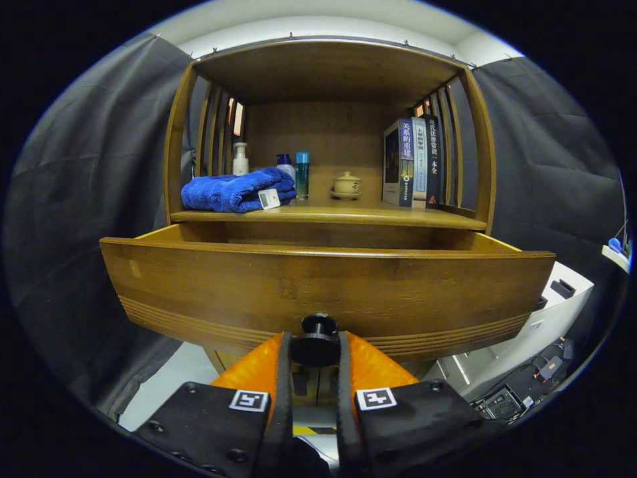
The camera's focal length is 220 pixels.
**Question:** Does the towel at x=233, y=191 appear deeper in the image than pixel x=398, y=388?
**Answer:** Yep

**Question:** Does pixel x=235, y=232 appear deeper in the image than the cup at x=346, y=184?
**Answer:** Nope

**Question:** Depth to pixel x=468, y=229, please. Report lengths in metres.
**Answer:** 0.316 metres

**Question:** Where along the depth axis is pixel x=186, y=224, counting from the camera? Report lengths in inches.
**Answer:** 13.3 inches

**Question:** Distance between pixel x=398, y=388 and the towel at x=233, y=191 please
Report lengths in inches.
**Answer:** 12.5 inches

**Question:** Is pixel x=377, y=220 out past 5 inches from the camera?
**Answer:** Yep

